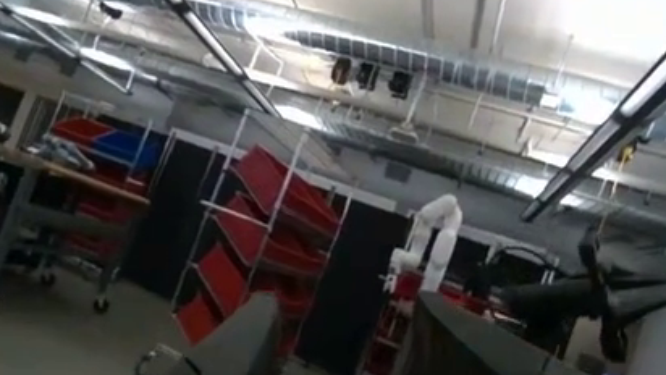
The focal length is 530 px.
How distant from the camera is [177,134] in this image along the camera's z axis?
16.566ft

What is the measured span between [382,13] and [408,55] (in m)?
0.339

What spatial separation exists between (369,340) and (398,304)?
44.08 inches

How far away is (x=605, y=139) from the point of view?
2676 millimetres

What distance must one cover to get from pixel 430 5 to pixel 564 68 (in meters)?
0.958

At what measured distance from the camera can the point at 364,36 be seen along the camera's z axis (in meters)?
3.553

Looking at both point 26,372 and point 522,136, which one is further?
point 522,136

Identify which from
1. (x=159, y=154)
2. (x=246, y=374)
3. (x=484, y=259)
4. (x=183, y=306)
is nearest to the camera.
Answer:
(x=246, y=374)

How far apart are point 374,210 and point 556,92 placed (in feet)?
5.006

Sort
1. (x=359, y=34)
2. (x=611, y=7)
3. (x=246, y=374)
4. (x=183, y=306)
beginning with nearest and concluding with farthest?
(x=246, y=374), (x=611, y=7), (x=183, y=306), (x=359, y=34)

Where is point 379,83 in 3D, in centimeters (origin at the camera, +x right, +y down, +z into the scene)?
(35.8, -81.9, 424.7)

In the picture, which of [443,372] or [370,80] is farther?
[370,80]

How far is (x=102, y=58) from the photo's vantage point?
201.18 inches

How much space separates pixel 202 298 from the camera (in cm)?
308.2

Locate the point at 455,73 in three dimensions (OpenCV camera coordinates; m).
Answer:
(0.790, -0.738, 3.524)

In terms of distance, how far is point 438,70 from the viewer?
354.9 cm

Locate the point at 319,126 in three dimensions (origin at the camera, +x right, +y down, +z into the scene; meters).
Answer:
(-0.130, -0.536, 4.742)

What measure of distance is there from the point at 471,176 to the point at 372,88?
3.729ft

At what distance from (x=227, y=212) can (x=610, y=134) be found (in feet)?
6.705

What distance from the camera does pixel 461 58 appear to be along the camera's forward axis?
3458 millimetres

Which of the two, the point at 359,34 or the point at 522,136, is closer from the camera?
the point at 359,34

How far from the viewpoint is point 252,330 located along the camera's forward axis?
3.32 inches

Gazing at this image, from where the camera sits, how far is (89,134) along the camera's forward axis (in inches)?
193.53
